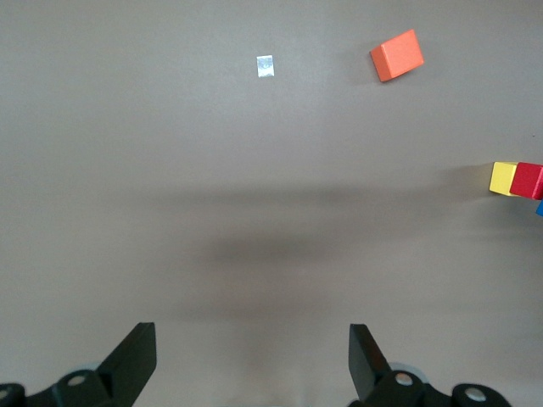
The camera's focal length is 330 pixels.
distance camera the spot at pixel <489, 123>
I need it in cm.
53.1 centimeters
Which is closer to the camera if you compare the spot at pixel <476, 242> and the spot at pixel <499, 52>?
The spot at pixel <499, 52>
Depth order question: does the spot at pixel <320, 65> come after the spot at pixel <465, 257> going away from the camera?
No
